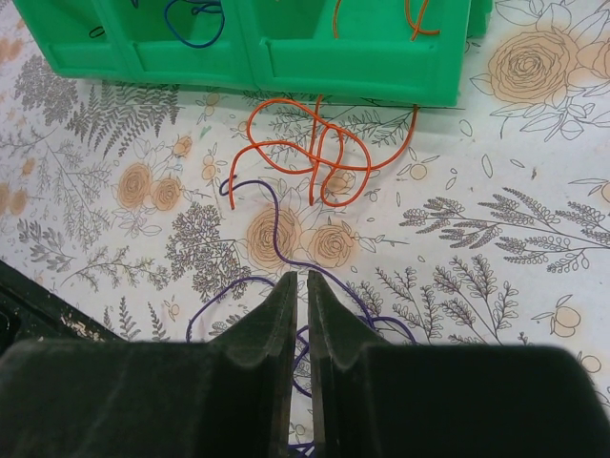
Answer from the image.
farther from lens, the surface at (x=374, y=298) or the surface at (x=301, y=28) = surface at (x=301, y=28)
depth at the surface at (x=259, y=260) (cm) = 24.2
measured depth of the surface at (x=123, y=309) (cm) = 28.9
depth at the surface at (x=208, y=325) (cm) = 25.0
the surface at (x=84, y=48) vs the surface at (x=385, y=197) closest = surface at (x=385, y=197)
